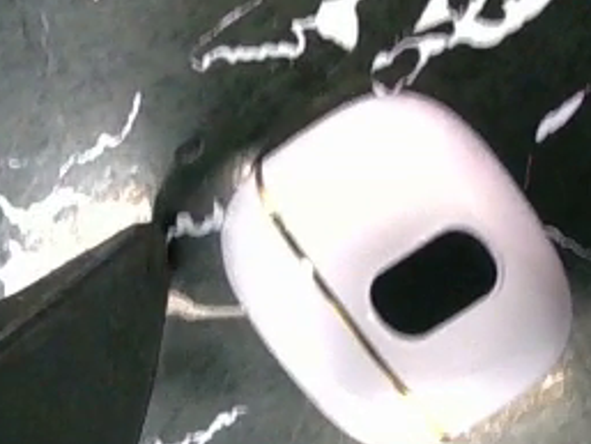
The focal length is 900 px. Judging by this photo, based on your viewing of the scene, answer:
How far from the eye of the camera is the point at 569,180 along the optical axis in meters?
0.15

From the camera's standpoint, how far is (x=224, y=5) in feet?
0.47

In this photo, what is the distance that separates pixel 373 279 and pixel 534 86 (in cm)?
4.2

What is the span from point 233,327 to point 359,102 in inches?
1.86

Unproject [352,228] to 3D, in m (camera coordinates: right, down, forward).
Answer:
(0.009, 0.001, 0.132)

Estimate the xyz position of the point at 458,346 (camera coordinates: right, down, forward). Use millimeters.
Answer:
(24, 18, 135)

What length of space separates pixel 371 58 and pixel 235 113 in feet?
0.08

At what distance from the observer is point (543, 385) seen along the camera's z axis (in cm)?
16.1

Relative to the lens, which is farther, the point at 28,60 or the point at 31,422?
the point at 28,60

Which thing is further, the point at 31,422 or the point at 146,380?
the point at 146,380

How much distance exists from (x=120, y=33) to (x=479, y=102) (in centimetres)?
5.9

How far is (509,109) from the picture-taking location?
0.14m

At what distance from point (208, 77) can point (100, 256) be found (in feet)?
0.12

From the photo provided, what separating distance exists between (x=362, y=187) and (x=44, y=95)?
57mm

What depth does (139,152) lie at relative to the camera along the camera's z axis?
154mm

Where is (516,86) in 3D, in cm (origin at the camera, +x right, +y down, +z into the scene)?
(3.6, -2.2, 14.3)

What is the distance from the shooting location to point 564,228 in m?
0.15

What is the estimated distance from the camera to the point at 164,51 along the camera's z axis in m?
0.15

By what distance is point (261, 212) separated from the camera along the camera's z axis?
13.7 cm

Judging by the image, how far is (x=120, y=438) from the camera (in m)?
0.13
